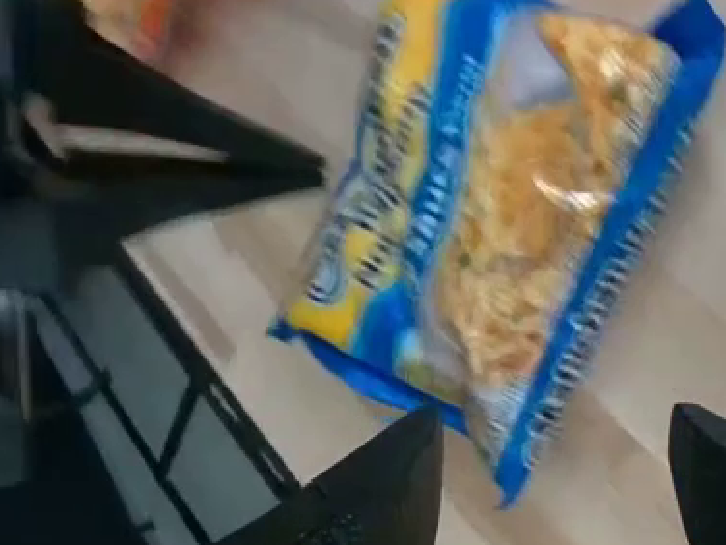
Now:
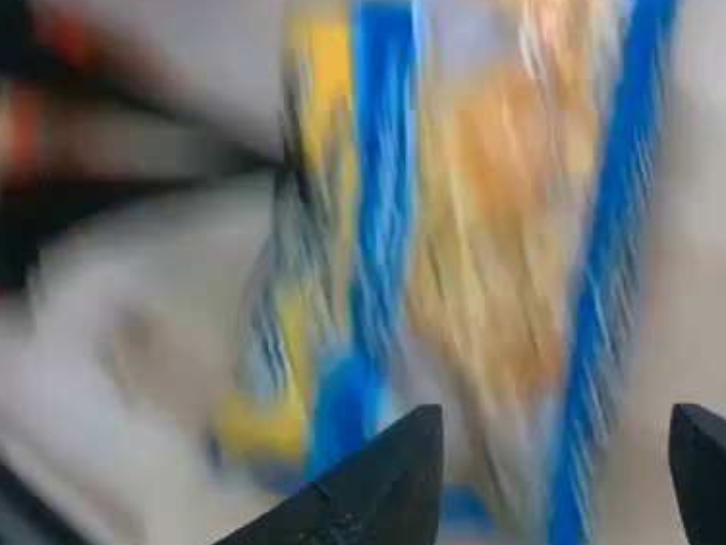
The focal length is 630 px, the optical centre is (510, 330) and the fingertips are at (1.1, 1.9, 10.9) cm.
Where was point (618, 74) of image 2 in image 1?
[641, 141]
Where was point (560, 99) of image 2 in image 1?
[588, 154]
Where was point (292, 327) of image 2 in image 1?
[355, 256]
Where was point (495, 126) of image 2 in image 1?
[531, 165]
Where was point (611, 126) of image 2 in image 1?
[630, 186]
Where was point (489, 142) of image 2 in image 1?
[523, 176]
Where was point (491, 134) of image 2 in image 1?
[526, 170]
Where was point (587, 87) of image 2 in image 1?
[611, 150]
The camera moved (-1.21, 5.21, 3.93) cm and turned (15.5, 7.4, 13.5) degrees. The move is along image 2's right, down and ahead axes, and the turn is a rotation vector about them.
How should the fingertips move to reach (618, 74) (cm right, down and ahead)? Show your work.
Match in image 1: (641, 141)
Lens distortion: small
Without the rotation = (641, 141) rotated by (-15.5, -7.4, -13.5) degrees = (529, 303)
Disparity in y = 303 - 74 = 229 px
Pixels from centre = 303 - 330 = -27 px
Depth = (focal length * move down - pixels from centre * move ahead) / disparity = (630 * 5.21 - (-27) * 3.93) / 229 = (3282.3 - (-106.11)) / 229 = 3388.41 / 229 = 14.8 cm
Right of the camera = (x - centre x) * depth / focal length = (618 - 510) * 14.8 / 630 = 2.5 cm
Down from the camera = (y - centre y) * depth / focal length = (74 - 330) * 14.8 / 630 = -6.0 cm
Offset = (right, down, depth) - fingertips = (2.5, -6.0, 14.8) - (1.1, 1.9, 10.9) = (1.4, -7.9, 3.9) cm
Between the fingers? no
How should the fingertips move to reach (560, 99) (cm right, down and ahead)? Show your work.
Match in image 1: (588, 154)
Lens distortion: small
Without the rotation = (588, 154) rotated by (-15.5, -7.4, -13.5) degrees = (483, 325)
Disparity in y = 325 - 99 = 226 px
Pixels from centre = 325 - 330 = -5 px
Depth = (focal length * move down - pixels from centre * move ahead) / disparity = (630 * 5.21 - (-5) * 3.93) / 226 = (3282.3 - (-19.65)) / 226 = 3301.95 / 226 = 14.6 cm
Right of the camera = (x - centre x) * depth / focal length = (560 - 510) * 14.6 / 630 = 1.2 cm
Down from the camera = (y - centre y) * depth / focal length = (99 - 330) * 14.6 / 630 = -5.4 cm
Offset = (right, down, depth) - fingertips = (1.2, -5.4, 14.6) - (1.1, 1.9, 10.9) = (0.1, -7.3, 3.7) cm
Between the fingers? no
